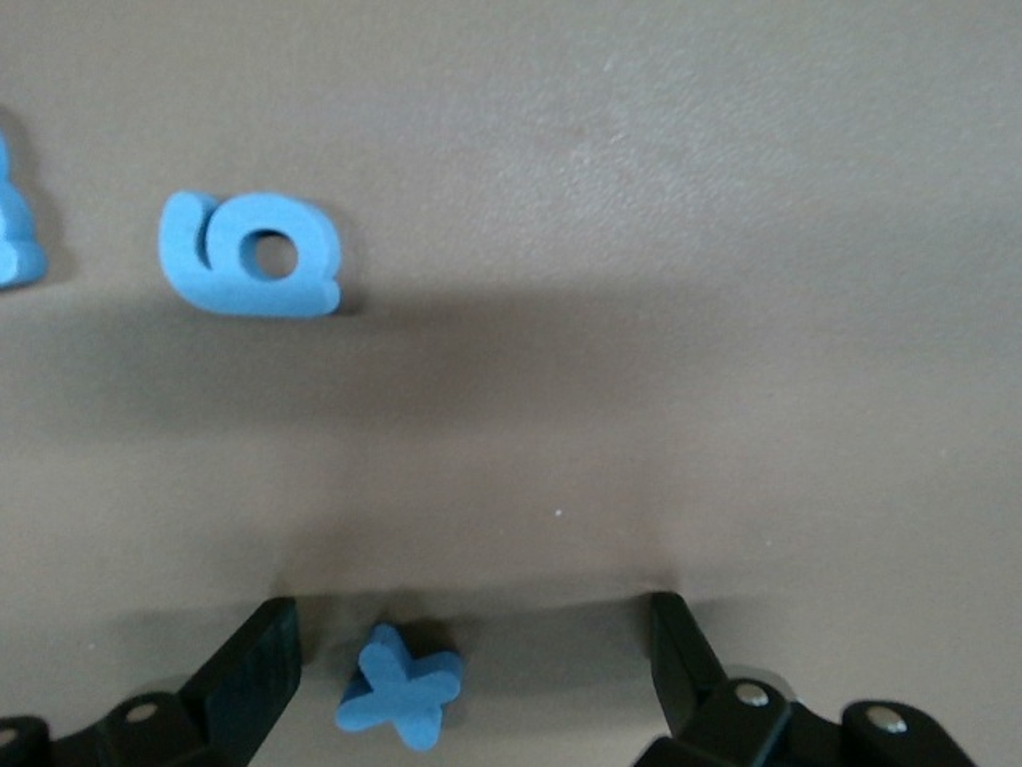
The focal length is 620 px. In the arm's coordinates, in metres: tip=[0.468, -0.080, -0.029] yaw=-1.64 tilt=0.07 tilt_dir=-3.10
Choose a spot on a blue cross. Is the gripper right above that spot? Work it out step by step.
Blue cross: pixel (401, 683)
Spot straight below the gripper: (473, 611)
Error right in the picture ≈ -0.015 m
Error up in the picture ≈ -0.001 m
Picture right, in the arm's axes = (cos(yaw), sin(yaw)) = (cos(-1.64), sin(-1.64)) = (-0.069, -0.998)
Picture up, in the arm's axes = (-sin(yaw), cos(yaw)) = (0.998, -0.069)
Move = error right × picture right + error up × picture up = -0.015 × (-0.069, -0.998) + (-0.001) × (0.998, -0.069) = (0.000, 0.015) m
New position = tip + move = (0.468, -0.080) + (0.000, 0.015) = (0.468, -0.065) m
Length of the move = √(0.000² + 0.015²) = 0.015 m
Lined up (within 0.02 m)? 0.015 < 0.02, so yes
